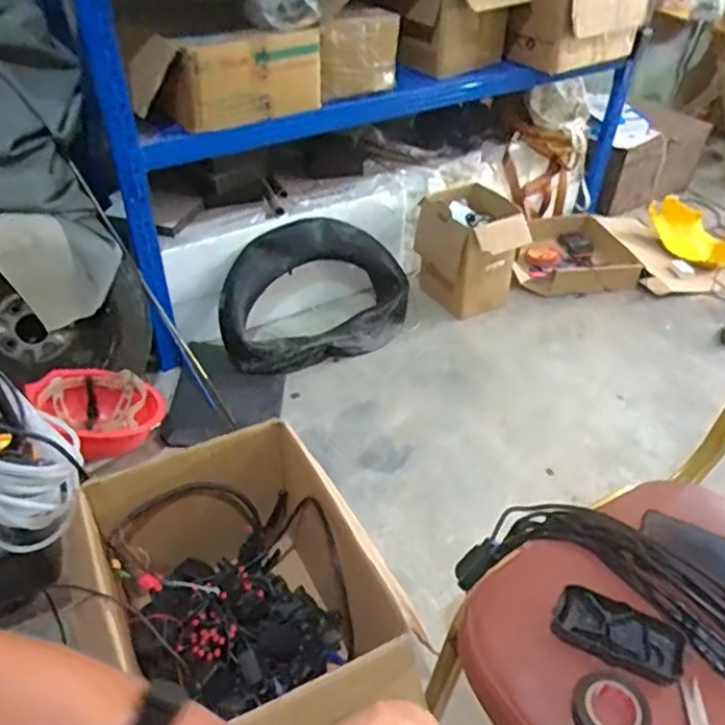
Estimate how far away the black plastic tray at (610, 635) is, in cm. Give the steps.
Edges: (556, 604), (683, 665)
True size ≈ 12.8 cm
Apparent size = √((683 − 556)² + (665 − 604)²) = 141 px
Focal length ≈ 650 px
Depth = focal length × true size / apparent size = 650 × 12.8 / 141 = 59.0 cm
